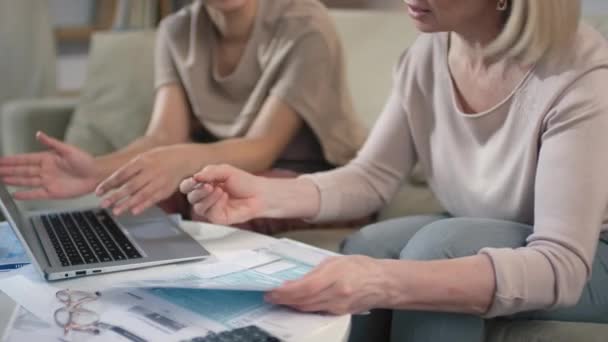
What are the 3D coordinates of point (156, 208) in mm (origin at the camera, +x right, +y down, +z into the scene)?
(-249, 63, 1335)

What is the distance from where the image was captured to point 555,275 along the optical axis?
3.12ft

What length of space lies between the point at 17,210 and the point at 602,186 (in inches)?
32.5

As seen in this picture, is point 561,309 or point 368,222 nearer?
point 561,309

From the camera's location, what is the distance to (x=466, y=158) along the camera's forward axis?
1.21 meters

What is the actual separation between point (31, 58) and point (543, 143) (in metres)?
2.40

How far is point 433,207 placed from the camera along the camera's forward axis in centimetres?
167

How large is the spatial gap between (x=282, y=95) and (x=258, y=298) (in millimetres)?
765

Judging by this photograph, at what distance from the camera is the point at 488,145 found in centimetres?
116

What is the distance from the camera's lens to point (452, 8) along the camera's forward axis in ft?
3.63

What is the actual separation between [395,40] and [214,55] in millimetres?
491

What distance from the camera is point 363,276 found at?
0.89m

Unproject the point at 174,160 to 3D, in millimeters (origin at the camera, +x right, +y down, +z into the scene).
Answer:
(-222, -18, 1353)

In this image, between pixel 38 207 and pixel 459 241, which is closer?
pixel 459 241

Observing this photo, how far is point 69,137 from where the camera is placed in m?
2.04

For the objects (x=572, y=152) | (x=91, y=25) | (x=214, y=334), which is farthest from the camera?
(x=91, y=25)

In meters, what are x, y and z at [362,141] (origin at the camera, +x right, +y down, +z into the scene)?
(0.13, -0.07, 1.74)

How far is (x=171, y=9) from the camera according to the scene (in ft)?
11.0

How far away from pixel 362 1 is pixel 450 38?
1532 millimetres

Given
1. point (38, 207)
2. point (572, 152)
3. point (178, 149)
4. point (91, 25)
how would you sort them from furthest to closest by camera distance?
point (91, 25) > point (38, 207) > point (178, 149) > point (572, 152)

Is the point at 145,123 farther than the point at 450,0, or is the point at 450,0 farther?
the point at 145,123

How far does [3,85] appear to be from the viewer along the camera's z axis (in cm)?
296

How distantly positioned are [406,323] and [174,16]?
107cm
